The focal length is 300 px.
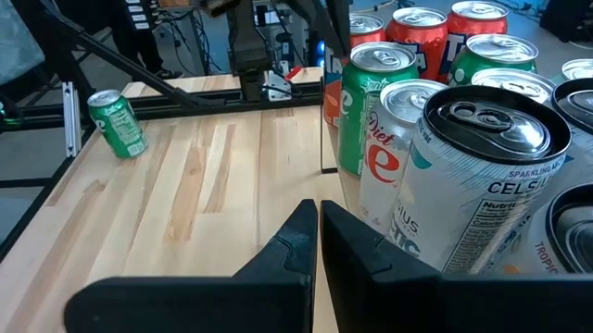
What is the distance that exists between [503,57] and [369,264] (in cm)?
25.0

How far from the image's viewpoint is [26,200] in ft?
1.716

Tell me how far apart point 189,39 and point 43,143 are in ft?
4.013

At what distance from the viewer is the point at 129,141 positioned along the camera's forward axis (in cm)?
55.6

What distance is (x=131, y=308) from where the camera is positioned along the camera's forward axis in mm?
36

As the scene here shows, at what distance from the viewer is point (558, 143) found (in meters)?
0.115

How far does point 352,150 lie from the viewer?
0.286 m

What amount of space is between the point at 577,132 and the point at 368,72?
0.141m

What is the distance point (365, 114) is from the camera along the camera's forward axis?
250 mm

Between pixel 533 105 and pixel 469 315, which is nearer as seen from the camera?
pixel 469 315

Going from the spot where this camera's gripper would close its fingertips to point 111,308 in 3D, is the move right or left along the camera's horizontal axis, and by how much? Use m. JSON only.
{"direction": "left", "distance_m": 0.033}

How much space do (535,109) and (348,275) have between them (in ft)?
0.391

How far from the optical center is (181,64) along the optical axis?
2.391m

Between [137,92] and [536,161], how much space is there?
33.31 inches

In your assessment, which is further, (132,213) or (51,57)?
(51,57)

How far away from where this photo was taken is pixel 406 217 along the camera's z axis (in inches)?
6.12

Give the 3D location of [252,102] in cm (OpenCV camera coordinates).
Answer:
(-9.5, -14.0, 68.4)

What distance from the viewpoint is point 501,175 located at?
10.9cm

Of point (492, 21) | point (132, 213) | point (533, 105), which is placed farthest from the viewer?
point (132, 213)

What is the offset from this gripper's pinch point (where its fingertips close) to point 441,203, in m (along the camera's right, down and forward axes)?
(0.053, -0.001, 0.020)

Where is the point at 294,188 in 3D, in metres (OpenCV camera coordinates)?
(0.000, 0.041, 0.508)

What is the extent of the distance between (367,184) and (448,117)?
4.35 inches

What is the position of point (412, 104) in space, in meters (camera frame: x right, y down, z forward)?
(0.077, -0.038, 0.195)

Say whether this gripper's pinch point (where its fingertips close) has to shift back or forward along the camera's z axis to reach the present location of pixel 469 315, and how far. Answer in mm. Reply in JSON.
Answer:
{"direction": "back", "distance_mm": 73}

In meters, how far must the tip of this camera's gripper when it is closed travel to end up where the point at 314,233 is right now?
0.031

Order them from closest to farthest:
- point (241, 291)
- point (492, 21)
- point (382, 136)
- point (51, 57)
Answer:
1. point (241, 291)
2. point (382, 136)
3. point (492, 21)
4. point (51, 57)

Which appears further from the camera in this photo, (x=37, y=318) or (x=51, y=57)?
(x=51, y=57)
